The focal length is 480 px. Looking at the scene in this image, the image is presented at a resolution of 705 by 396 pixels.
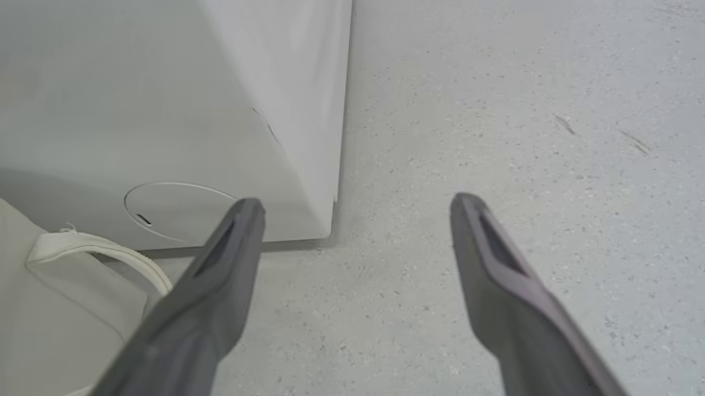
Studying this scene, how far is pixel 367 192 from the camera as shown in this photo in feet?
1.611

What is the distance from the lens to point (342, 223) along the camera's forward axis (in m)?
0.477

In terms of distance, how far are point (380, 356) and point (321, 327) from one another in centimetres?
5.7

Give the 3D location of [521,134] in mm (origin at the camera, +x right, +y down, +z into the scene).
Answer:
(176, -67, 491)

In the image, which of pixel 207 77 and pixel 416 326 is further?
pixel 416 326

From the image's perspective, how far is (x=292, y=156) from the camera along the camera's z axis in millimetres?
346

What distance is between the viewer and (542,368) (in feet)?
0.230

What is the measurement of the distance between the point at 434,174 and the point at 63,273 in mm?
330

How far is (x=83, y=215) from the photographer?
0.415 meters

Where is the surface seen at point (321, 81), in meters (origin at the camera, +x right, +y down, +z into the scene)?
(-0.030, -0.109, 0.437)

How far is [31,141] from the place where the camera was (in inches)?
12.80

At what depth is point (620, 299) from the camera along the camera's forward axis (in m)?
0.387

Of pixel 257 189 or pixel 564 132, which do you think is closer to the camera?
pixel 257 189

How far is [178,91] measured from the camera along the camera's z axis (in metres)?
0.278

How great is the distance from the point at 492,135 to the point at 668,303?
0.710 feet

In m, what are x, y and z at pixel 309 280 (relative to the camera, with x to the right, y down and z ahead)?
(-0.041, 0.075, 0.452)

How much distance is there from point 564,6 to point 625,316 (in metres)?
0.396

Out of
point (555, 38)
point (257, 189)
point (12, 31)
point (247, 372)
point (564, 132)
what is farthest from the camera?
point (555, 38)

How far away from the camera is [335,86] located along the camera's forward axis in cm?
49.5

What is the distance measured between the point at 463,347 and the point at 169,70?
0.983 feet

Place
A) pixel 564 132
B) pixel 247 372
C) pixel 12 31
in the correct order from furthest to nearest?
pixel 564 132 > pixel 247 372 > pixel 12 31

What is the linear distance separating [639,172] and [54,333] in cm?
49.3

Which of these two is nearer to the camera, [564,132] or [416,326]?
[416,326]
